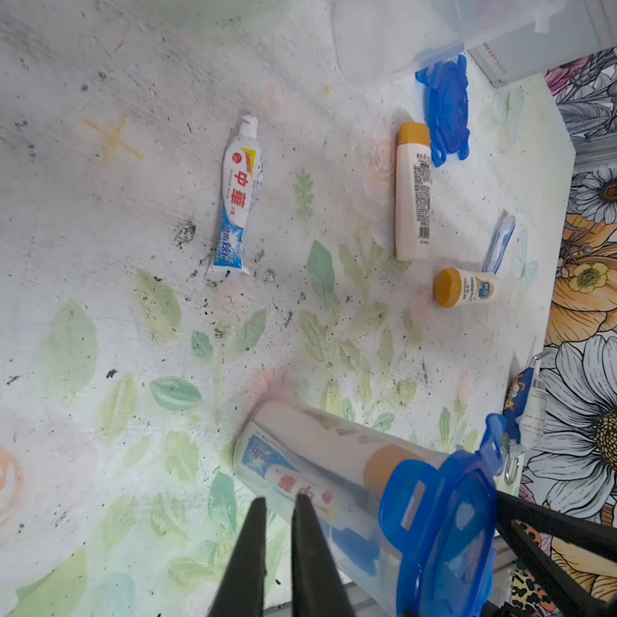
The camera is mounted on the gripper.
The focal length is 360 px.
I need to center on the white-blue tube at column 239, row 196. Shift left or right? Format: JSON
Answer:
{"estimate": "left"}
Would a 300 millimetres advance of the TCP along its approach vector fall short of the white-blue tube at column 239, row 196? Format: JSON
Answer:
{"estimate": false}
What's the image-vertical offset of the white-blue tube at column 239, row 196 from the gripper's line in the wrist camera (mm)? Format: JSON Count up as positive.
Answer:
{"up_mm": 46}
